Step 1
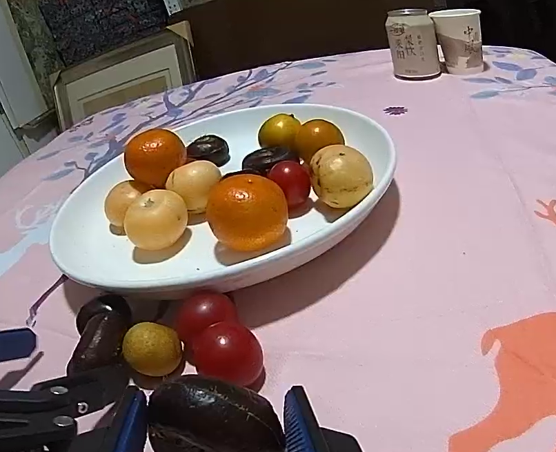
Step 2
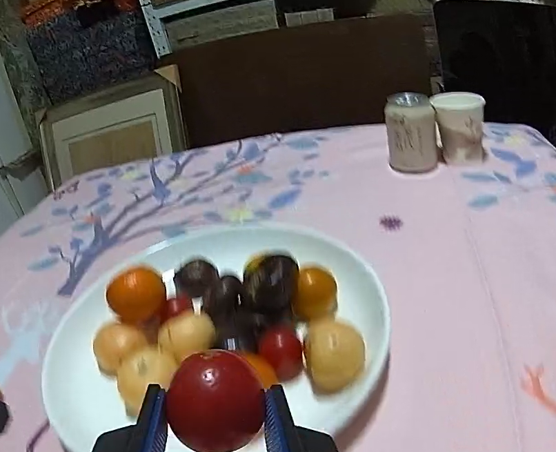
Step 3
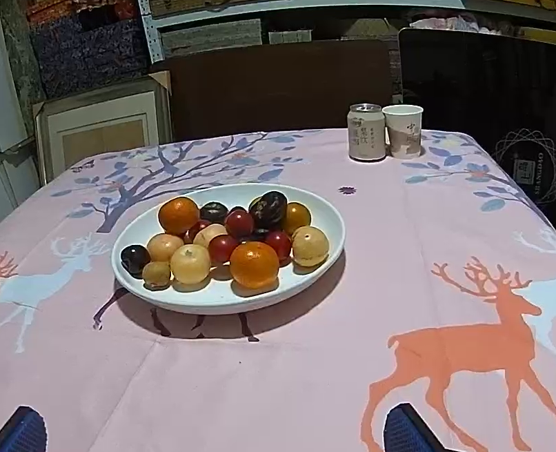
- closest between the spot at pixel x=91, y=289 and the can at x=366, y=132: spot at pixel x=91, y=289
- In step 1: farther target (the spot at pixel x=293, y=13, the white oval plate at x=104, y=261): spot at pixel x=293, y=13
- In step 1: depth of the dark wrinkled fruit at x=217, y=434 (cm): 10.2
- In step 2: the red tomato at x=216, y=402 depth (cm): 10.4
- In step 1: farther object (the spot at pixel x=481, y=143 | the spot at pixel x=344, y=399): spot at pixel x=481, y=143
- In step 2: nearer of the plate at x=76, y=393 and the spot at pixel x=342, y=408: spot at pixel x=342, y=408
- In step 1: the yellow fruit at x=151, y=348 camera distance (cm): 18.3
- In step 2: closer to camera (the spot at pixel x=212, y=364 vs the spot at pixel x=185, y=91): spot at pixel x=212, y=364
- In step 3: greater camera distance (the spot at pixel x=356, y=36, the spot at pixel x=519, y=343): spot at pixel x=356, y=36
